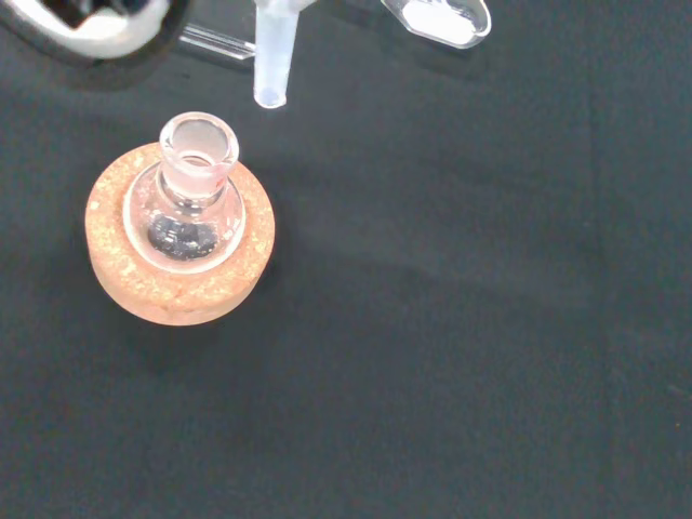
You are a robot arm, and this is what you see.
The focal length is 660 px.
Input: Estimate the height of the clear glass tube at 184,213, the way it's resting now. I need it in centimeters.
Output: In this pose, the height of the clear glass tube at 184,213 is 8.9 cm.
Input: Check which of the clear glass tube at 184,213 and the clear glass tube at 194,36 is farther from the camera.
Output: Of the clear glass tube at 184,213 and the clear glass tube at 194,36, the one farther from the camera is the clear glass tube at 194,36.
